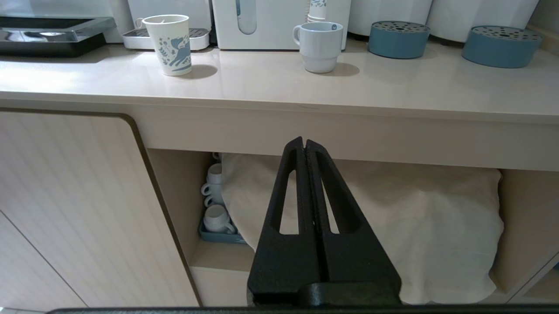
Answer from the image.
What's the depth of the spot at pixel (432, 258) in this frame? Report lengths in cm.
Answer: 69.9
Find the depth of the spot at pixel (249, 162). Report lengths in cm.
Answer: 77.6
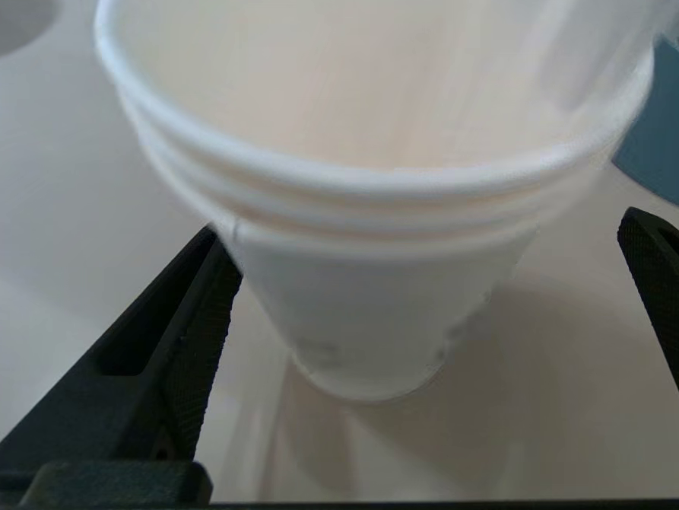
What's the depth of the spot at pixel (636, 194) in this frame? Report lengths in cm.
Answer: 19.5
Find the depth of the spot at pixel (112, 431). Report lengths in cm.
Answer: 7.1
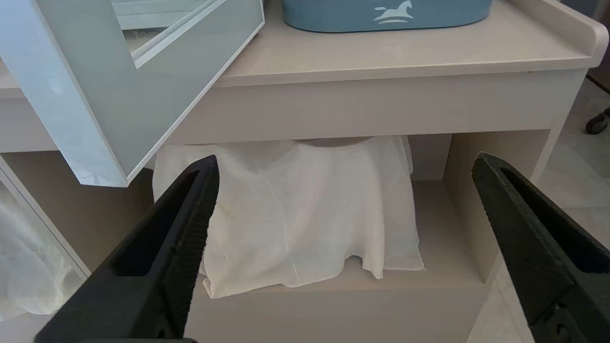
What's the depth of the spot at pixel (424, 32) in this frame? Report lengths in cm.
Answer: 54.1
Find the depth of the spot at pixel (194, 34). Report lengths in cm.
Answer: 35.9
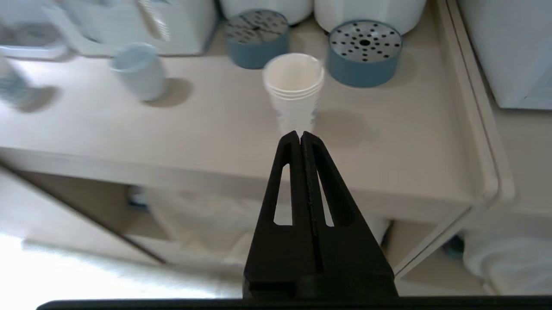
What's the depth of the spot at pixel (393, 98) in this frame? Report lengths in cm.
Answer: 44.6
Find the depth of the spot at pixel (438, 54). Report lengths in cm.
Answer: 49.1
